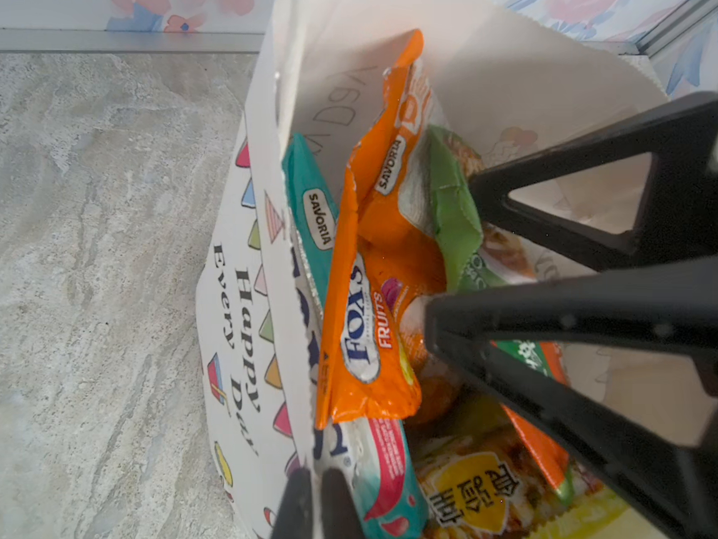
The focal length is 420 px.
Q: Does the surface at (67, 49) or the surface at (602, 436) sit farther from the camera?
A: The surface at (67, 49).
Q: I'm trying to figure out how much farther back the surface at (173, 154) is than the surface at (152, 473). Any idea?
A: Around 6.3 cm.
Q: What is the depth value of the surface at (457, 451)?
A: Around 16.1 cm.
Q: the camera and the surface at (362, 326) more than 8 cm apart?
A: Yes.
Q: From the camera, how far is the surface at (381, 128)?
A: Around 14.6 cm.
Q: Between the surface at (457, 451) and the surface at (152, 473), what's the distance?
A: Around 24.1 cm.
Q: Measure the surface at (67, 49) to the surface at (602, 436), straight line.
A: Around 46.0 cm.
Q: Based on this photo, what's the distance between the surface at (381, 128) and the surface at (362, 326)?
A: Around 6.5 cm.
